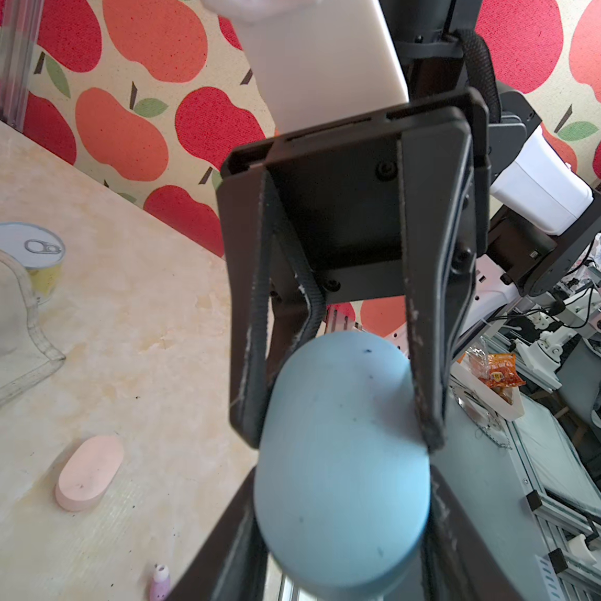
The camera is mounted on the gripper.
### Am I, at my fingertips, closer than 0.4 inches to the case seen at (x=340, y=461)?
Nope.

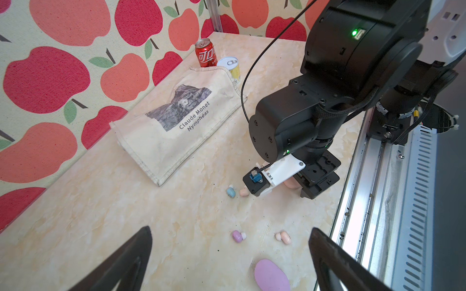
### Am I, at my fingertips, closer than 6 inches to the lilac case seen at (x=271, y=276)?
Nope.

